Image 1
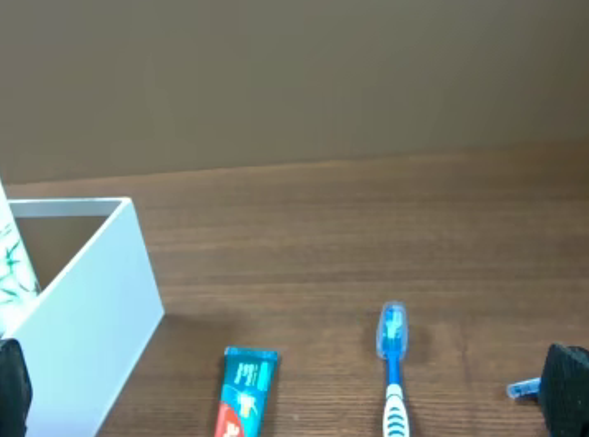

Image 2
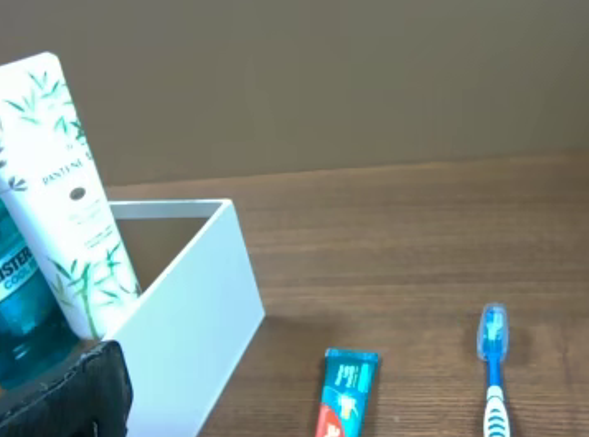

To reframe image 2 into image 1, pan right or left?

right

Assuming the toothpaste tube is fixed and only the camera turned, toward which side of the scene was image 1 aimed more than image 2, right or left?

right

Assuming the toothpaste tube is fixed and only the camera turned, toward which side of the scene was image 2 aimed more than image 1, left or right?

left

